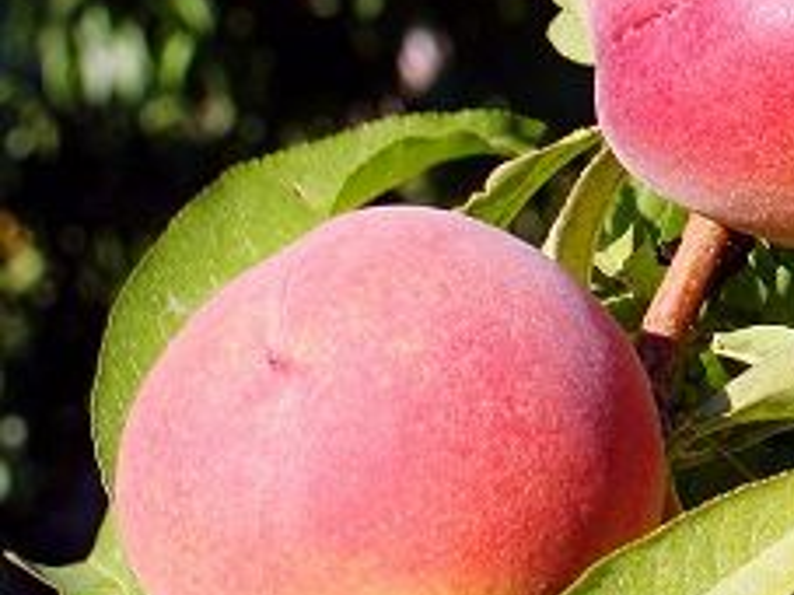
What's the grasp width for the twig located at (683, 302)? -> 0.6 cm
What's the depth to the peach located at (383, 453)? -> 51.6 cm.
